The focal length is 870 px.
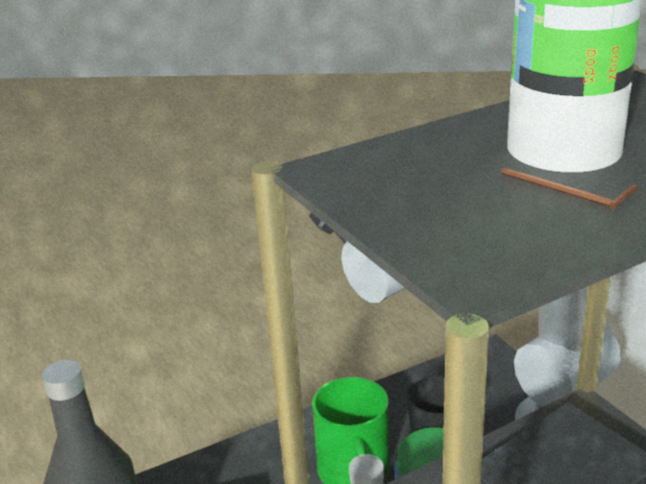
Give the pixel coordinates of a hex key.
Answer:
(571,190)

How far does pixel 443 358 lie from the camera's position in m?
1.176

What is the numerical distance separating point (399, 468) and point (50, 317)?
1988mm

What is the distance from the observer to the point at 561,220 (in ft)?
1.290

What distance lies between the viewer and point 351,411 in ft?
3.353

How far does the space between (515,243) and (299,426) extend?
22.1 centimetres

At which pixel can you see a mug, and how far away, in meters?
[349, 440], 0.938 meters

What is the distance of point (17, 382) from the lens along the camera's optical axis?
2.393 metres

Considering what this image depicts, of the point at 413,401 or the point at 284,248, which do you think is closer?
the point at 284,248

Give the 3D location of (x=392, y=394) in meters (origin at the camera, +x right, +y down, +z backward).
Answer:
(0.090, 0.196, -1.119)

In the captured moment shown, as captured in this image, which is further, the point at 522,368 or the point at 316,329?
the point at 316,329

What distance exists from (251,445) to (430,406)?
0.226 m

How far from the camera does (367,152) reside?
468 mm

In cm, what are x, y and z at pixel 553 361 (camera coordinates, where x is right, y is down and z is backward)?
(24.6, 12.8, -92.3)

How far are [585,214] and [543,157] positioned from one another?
0.051 m

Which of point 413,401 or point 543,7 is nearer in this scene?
point 543,7

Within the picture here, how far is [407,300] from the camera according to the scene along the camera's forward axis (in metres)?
2.626

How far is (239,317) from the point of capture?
102.29 inches

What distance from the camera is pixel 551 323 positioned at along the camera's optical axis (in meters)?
0.924
